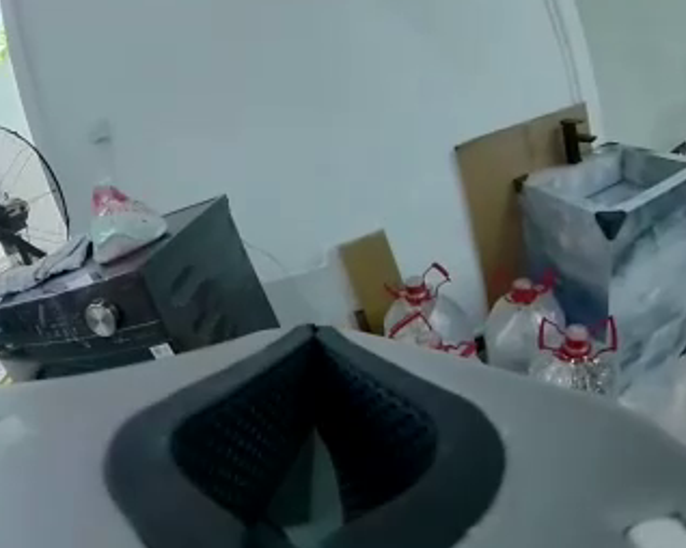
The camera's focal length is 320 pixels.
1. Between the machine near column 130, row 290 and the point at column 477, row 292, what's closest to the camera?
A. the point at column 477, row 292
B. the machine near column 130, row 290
B. the machine near column 130, row 290
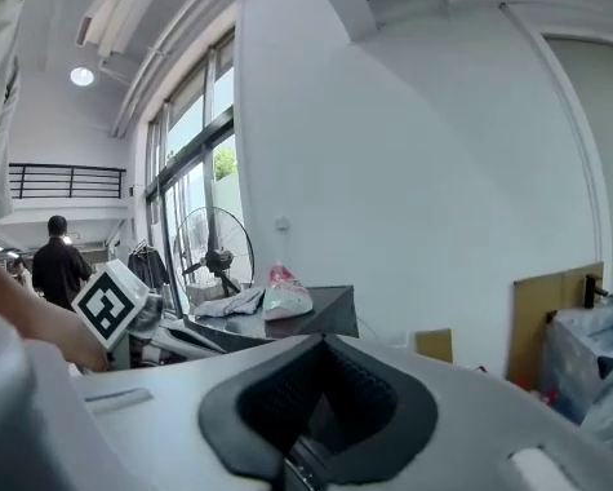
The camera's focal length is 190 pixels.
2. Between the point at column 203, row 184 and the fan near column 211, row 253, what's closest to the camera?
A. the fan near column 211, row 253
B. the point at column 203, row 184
A. the fan near column 211, row 253
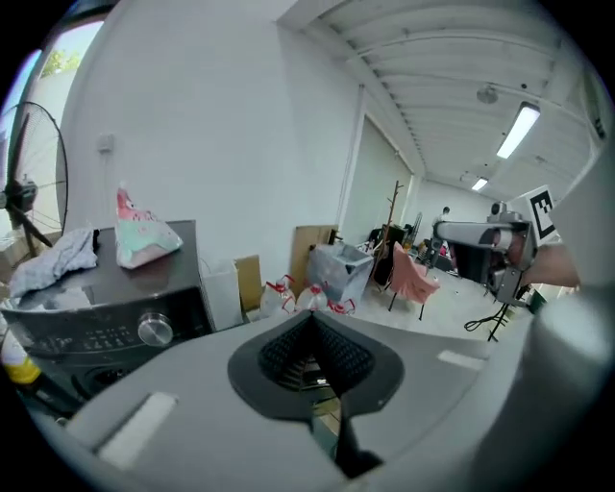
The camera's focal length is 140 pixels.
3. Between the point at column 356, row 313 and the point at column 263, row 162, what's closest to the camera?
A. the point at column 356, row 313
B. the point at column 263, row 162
B. the point at column 263, row 162
